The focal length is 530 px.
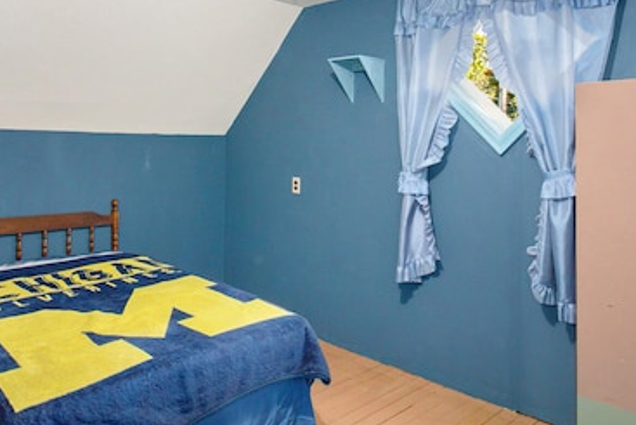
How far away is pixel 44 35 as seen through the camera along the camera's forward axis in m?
2.84

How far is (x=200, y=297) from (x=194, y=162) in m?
1.87

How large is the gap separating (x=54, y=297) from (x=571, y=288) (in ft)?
8.55

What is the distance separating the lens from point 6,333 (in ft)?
7.27

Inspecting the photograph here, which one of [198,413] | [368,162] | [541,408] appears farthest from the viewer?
[368,162]

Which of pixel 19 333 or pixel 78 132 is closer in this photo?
pixel 19 333

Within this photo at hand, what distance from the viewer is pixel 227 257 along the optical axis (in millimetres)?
4694

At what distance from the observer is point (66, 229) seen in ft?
11.9

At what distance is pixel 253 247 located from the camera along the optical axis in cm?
445

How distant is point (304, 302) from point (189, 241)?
3.69 ft

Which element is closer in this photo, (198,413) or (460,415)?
(198,413)

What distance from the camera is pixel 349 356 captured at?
3.78 metres

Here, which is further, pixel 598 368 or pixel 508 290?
pixel 508 290

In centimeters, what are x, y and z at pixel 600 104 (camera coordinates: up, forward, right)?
(46, 229, 116)

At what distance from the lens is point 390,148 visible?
137 inches

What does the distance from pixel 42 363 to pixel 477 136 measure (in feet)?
8.10

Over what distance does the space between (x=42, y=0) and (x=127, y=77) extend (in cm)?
88

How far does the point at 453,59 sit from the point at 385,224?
1.13 meters

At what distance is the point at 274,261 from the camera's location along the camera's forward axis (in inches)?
169

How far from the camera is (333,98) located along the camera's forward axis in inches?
148

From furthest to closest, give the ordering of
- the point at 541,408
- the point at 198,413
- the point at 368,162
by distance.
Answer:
the point at 368,162, the point at 541,408, the point at 198,413

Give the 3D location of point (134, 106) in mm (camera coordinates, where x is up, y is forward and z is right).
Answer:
(792, 3759, -1379)

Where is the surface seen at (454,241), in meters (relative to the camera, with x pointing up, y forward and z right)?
(-0.16, 3.25, 0.79)
